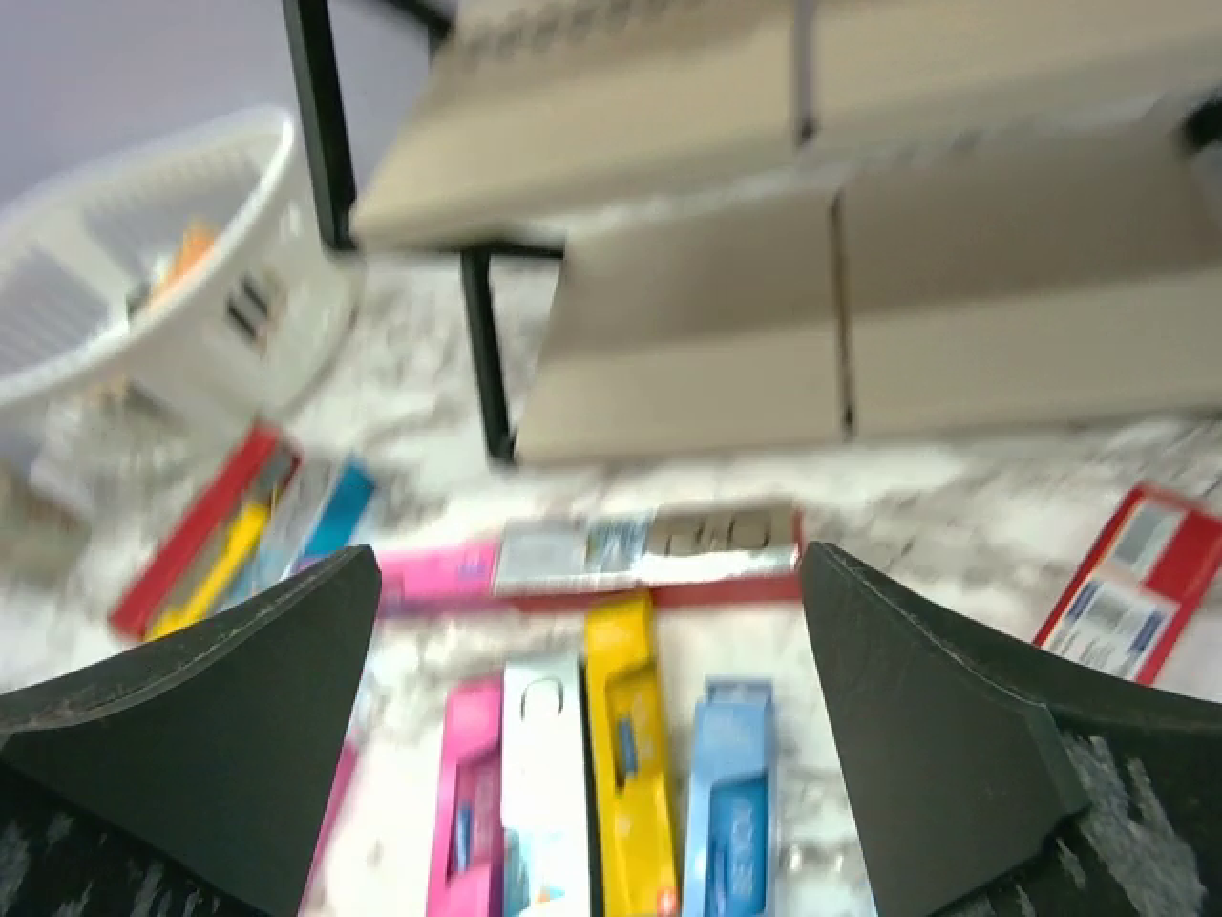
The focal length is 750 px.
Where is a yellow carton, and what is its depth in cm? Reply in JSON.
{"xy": [634, 793], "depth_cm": 37.3}
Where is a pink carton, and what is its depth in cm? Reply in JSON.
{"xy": [468, 845], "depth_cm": 39.2}
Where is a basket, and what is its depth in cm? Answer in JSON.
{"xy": [111, 383], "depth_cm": 58.5}
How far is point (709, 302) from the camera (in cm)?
56.7
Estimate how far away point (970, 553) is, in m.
0.423
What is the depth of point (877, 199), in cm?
57.2
